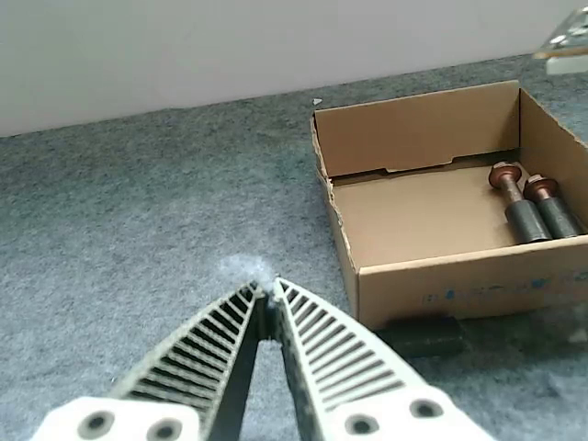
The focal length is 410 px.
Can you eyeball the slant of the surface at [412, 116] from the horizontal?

about 68 deg

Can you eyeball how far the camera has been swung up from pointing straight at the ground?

about 47 deg

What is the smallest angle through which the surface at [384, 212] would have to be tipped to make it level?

about 1 deg

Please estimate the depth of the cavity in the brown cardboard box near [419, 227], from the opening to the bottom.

about 5.2 cm

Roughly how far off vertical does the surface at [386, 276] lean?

about 2 deg

